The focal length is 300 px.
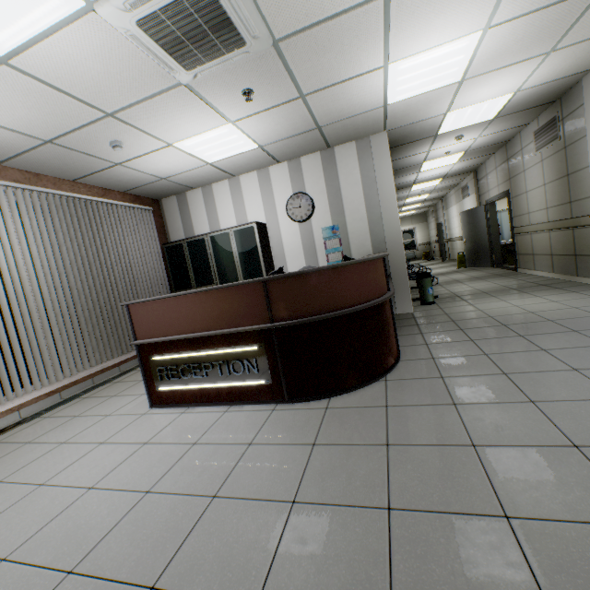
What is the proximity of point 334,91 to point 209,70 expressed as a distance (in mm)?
1606

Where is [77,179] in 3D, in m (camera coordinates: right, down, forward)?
(-3.57, -1.90, 4.86)

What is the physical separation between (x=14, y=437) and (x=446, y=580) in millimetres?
4178

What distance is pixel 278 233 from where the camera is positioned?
6078mm

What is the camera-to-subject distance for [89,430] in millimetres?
3010

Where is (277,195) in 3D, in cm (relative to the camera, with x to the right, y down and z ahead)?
(-36, -201, 597)

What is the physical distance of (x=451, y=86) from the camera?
408cm

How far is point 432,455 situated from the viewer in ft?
5.76

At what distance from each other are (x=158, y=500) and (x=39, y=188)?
4677mm

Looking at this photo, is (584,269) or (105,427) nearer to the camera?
(105,427)

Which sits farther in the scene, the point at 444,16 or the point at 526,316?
the point at 526,316

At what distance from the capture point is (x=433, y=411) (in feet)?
7.23

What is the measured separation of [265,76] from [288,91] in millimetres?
426

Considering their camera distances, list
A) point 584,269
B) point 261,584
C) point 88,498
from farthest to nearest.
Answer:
point 584,269
point 88,498
point 261,584

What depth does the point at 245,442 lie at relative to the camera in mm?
2256

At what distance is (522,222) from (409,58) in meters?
5.95

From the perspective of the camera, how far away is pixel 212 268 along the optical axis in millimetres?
5996

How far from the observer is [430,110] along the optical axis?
4.71 metres

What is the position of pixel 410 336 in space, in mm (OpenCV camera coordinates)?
(1616, 573, 4121)

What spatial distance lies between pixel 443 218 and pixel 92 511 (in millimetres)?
17530

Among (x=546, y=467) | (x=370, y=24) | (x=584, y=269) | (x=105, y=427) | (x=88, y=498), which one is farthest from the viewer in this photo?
(x=584, y=269)

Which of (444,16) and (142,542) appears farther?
(444,16)

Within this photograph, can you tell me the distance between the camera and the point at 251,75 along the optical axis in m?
3.09
